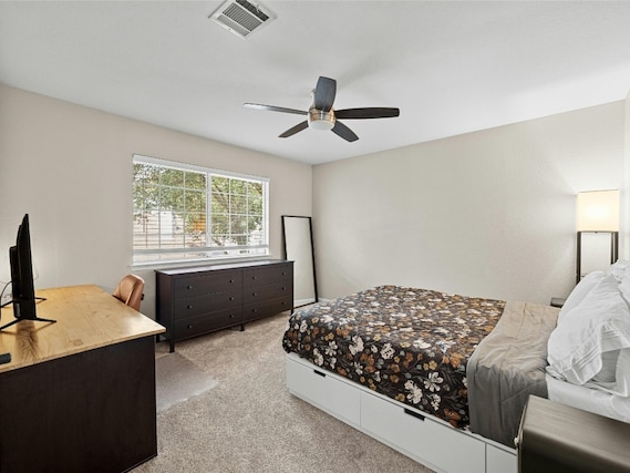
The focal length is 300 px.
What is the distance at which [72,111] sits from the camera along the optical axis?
3.06m

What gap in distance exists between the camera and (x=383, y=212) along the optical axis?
15.3 ft

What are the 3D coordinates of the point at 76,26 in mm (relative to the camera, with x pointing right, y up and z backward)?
(-1467, 1300, -1900)

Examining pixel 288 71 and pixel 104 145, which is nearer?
pixel 288 71

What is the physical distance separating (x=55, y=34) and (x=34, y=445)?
2362 millimetres

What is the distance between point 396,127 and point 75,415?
3750 mm

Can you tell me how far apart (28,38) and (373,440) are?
3.45m

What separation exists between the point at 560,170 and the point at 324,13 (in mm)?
3021

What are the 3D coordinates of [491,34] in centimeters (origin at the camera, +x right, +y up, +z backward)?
(113, 130, -191)

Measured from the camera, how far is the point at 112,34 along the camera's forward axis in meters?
1.98

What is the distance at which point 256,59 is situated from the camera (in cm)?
222

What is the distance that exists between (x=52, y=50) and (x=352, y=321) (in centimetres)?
287

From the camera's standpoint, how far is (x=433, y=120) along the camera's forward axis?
3364 millimetres

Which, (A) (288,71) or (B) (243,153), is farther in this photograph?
(B) (243,153)

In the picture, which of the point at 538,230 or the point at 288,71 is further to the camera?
the point at 538,230

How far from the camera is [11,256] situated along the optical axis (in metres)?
2.01

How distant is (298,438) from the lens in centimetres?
197

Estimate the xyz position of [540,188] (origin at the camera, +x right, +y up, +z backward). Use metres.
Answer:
(2.53, 0.53, -3.32)

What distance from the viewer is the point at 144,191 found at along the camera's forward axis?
3.63 metres

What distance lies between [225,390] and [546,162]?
3995 mm

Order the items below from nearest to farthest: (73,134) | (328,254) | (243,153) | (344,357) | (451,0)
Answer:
(451,0)
(344,357)
(73,134)
(243,153)
(328,254)

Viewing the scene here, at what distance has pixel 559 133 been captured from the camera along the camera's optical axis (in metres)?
3.19

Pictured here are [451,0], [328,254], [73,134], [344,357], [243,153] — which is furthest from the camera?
[328,254]
